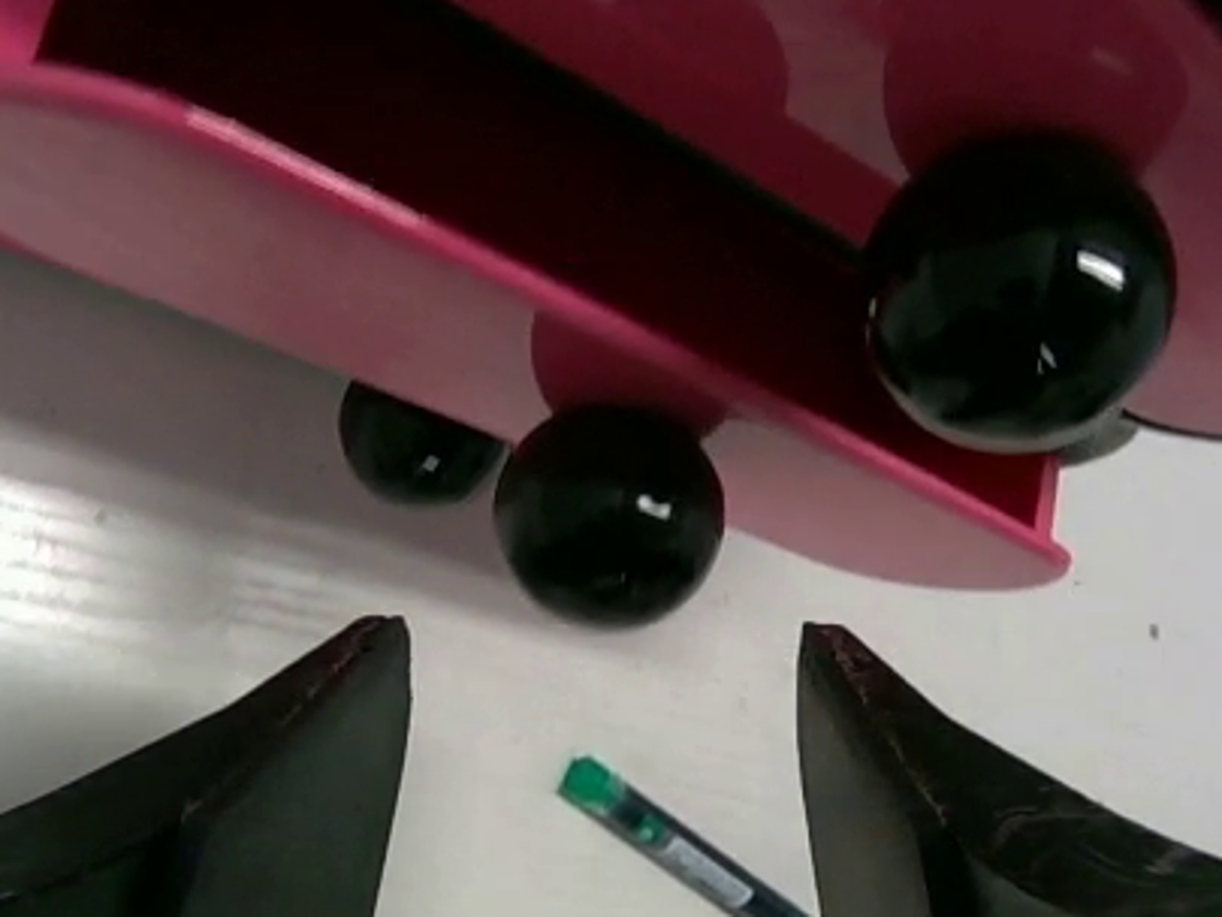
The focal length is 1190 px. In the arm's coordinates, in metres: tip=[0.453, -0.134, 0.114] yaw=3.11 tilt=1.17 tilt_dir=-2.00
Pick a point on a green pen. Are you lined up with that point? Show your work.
Green pen: at (592, 788)
Spot straight below the gripper: (563, 649)
Error right in the picture ≈ 0.075 m
Error up in the picture ≈ -0.030 m
Picture right, in the arm's axes = (cos(yaw), sin(yaw)) = (cos(3.11), sin(3.11)) = (-1.000, 0.032)
Picture up, in the arm's axes = (-sin(yaw), cos(yaw)) = (-0.032, -1.000)
Move = error right × picture right + error up × picture up = 0.075 × (-1.000, 0.032) + (-0.030) × (-0.032, -1.000) = (-0.074, 0.032) m
Goal = tip + move = (0.453, -0.134) + (-0.074, 0.032) = (0.379, -0.102) m
Distance to move = √((-0.074)² + 0.032²) = 0.081 m
Lined up (within 0.02 m)? 0.081 ≥ 0.02, so no
